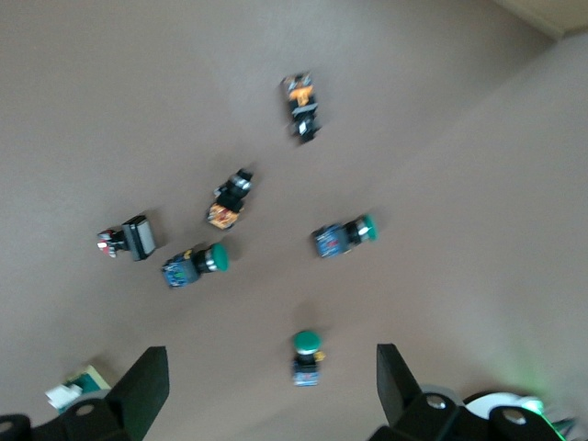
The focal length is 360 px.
1. Along the gripper's pointing direction, how far is the fingertip plane from the load switch @ column 73, row 388 in centimetres? Round it. Say it as you would aloud.
twenty-eight centimetres
2. What horizontal-and-vertical displacement aligns the gripper with the load switch @ column 73, row 388 in centimetres? Round it. Say it as you would aloud.
left: twenty-eight centimetres / down: nineteen centimetres
